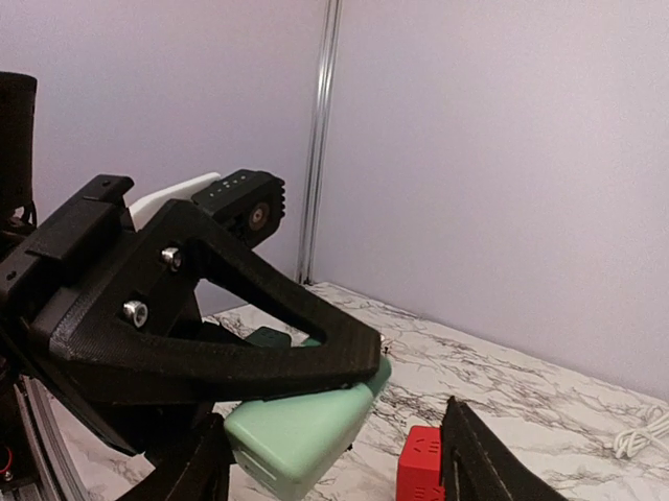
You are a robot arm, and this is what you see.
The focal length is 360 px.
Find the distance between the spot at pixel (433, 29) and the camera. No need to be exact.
691mm

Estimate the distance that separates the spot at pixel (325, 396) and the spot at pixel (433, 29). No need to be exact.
840mm

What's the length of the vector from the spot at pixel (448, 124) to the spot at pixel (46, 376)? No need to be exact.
775mm

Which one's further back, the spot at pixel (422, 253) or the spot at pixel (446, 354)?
the spot at pixel (422, 253)

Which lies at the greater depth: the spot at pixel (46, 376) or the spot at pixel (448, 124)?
the spot at pixel (448, 124)

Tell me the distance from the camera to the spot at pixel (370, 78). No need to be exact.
812mm

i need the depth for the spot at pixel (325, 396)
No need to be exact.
86mm

